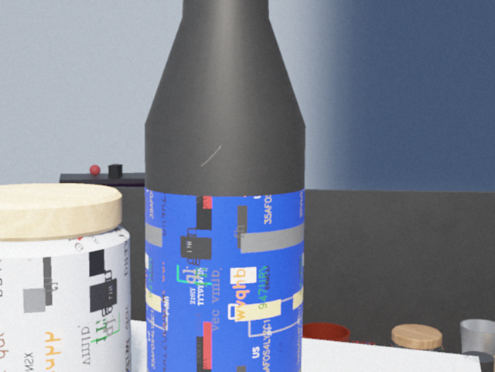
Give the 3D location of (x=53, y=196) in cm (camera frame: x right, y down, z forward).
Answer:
(-8.0, 0.4, 26.8)

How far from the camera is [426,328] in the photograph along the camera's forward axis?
3.203 ft

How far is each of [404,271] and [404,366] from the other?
1021 mm

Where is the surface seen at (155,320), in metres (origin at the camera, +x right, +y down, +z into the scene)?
(-0.033, 0.048, 0.234)

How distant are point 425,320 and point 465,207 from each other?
0.252 meters

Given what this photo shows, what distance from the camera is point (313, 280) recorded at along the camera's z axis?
136.9 centimetres

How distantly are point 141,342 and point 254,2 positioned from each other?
0.250 meters

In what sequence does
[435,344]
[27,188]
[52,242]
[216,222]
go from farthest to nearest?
[435,344]
[27,188]
[52,242]
[216,222]

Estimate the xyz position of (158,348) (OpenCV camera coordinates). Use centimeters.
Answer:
(-3.2, 5.8, 23.4)

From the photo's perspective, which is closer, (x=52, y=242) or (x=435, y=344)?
(x=52, y=242)

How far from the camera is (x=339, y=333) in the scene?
112.7 centimetres

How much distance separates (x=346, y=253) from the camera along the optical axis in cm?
136.0

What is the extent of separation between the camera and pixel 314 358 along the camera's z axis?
0.381 metres

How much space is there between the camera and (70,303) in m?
0.254

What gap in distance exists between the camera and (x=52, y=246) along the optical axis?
0.825 feet

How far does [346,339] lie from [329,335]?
70 mm

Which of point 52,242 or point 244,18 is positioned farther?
point 52,242

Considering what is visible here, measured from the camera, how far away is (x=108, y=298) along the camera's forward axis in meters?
0.267

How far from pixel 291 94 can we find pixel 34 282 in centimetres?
12.0

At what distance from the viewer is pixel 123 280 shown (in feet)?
0.911

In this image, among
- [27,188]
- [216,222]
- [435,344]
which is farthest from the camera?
[435,344]

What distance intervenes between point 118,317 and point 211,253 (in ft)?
0.253

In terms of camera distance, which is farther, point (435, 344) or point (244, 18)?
point (435, 344)
